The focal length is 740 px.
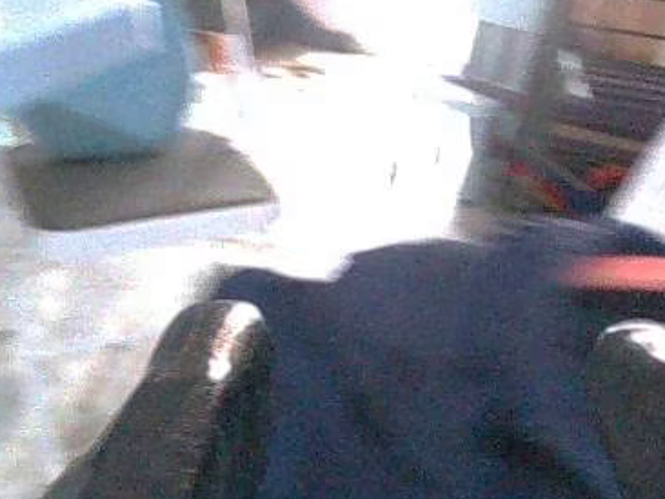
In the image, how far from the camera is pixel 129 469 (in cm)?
6.5

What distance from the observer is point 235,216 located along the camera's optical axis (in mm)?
1048

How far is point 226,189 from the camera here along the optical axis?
108.3 centimetres

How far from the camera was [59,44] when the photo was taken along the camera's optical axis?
1.860 feet

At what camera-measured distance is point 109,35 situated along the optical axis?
0.63 m

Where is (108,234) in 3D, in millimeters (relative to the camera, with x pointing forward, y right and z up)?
(973, -284, 17)

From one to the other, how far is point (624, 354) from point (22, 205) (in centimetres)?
100.5

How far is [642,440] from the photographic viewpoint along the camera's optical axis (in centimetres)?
8.8

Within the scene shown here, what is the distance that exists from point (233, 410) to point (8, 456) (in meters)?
1.15

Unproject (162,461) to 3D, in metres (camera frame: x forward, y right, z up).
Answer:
(0.065, -0.015, -0.019)

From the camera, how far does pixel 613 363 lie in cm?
9.6

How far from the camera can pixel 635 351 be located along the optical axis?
0.294 ft

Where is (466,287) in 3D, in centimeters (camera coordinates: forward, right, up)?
(18.1, 3.3, -0.9)

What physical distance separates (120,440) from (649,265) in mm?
143

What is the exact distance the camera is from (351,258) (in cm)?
20.2

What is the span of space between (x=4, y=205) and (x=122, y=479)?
101.7 centimetres
